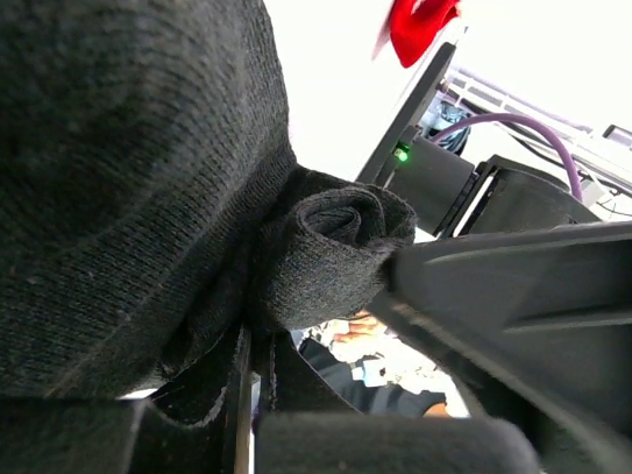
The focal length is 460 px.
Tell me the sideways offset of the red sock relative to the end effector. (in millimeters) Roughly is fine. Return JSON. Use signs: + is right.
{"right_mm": 59}

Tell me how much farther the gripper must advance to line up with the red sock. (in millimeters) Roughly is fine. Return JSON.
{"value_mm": 112}

